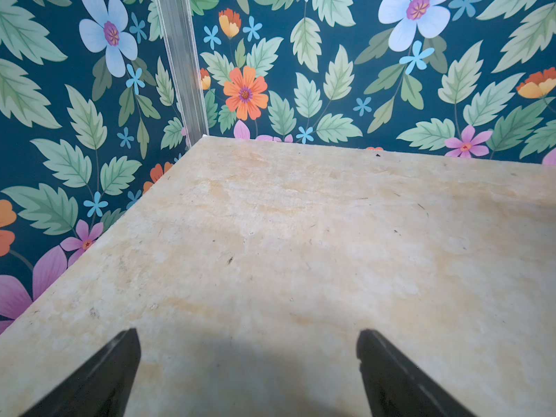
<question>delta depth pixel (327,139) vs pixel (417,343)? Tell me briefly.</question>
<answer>The distance from the camera to pixel (327,139) exceeds that to pixel (417,343) by 0.255 m.</answer>
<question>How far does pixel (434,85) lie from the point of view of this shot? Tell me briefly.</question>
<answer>Looking through the camera, pixel (434,85) is about 0.371 m away.</answer>
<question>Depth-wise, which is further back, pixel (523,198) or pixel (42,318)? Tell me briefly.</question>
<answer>Of pixel (523,198) and pixel (42,318), the one sitting further away is pixel (523,198).</answer>
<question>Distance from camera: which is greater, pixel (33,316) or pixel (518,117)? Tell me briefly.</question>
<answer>Comparing pixel (33,316) with pixel (518,117), the object at greater depth is pixel (518,117).</answer>
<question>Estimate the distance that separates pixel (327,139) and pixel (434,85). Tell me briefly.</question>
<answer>Pixel (327,139) and pixel (434,85) sit about 0.163 m from each other.</answer>
